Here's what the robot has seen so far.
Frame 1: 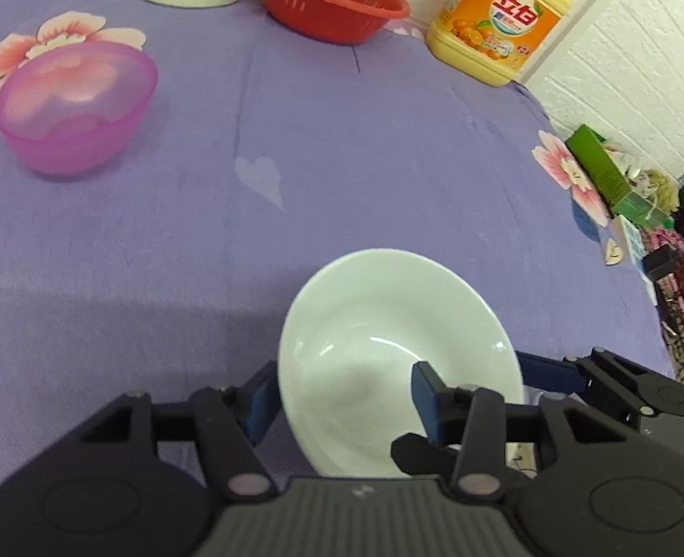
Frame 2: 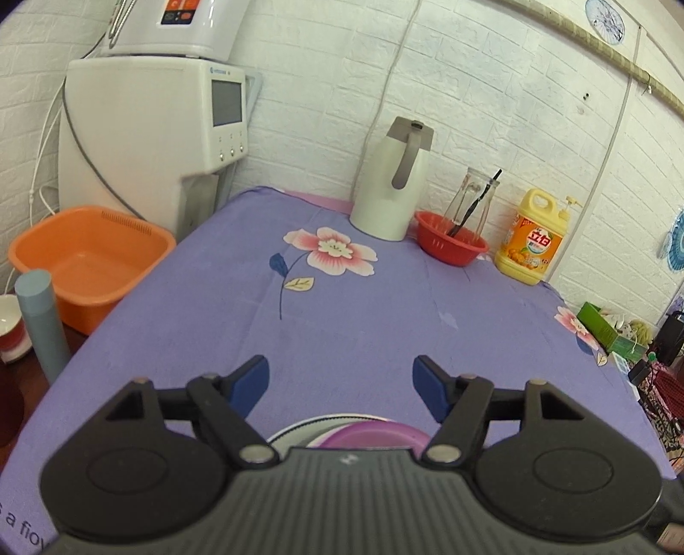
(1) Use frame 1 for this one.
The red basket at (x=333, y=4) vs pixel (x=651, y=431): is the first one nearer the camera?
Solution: nope
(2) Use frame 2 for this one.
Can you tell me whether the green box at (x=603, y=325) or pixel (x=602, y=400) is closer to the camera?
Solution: pixel (x=602, y=400)
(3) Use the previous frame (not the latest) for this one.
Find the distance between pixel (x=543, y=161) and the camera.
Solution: 43.6 cm
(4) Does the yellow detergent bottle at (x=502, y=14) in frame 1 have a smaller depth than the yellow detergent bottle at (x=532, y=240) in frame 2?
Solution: yep
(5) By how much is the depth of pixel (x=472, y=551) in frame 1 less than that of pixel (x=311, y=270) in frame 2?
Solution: 41.9 cm
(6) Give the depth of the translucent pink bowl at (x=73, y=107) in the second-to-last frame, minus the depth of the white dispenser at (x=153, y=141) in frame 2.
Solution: -27.6 cm
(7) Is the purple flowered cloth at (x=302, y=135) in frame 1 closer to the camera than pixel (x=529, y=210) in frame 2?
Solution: yep
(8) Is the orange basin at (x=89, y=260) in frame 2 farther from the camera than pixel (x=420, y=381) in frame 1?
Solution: yep
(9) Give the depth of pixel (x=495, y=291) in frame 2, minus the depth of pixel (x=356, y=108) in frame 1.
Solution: 31.7 cm
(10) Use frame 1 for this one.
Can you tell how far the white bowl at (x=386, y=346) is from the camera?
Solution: 18.0 cm
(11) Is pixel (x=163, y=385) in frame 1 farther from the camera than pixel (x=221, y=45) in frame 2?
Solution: nope
